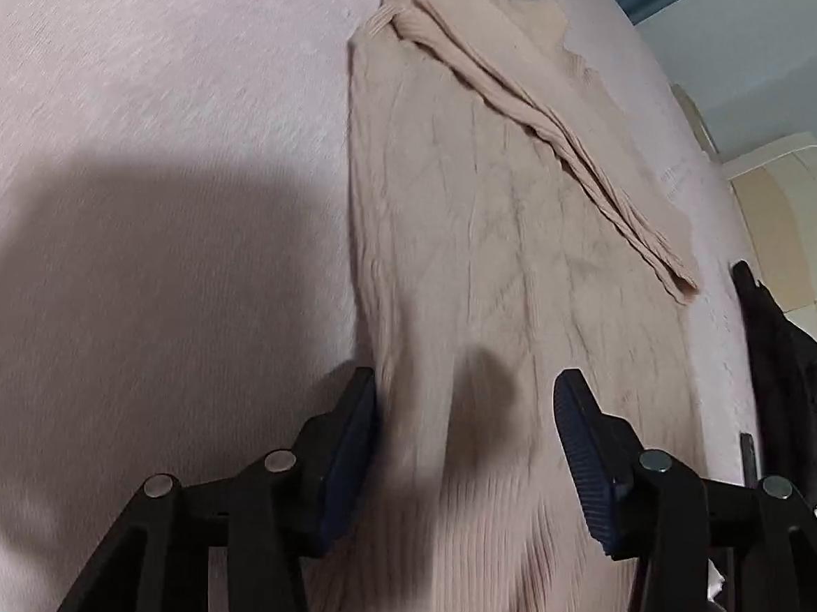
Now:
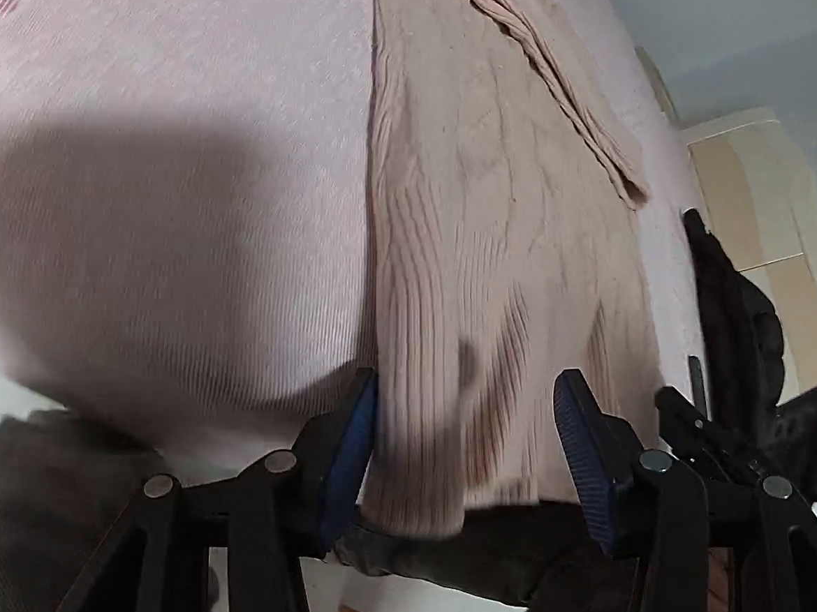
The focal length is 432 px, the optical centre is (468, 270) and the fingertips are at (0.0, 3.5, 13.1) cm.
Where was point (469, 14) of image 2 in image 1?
[483, 122]
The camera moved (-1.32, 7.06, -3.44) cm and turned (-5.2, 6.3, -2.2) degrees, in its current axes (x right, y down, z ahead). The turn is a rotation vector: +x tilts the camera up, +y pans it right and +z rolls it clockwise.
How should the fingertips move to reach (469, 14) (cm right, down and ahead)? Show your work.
In image 1: (483, 122)
Lens distortion: too large to triangulate
Depth ≈ 25.1 cm
Right of the camera ≈ 0.1 cm
Down from the camera ≈ -17.1 cm
Offset = (right, down, depth) - fingertips = (0.1, -17.1, 25.1) - (0.0, 3.5, 13.1) = (0.1, -20.6, 12.0) cm
Between the fingers? no
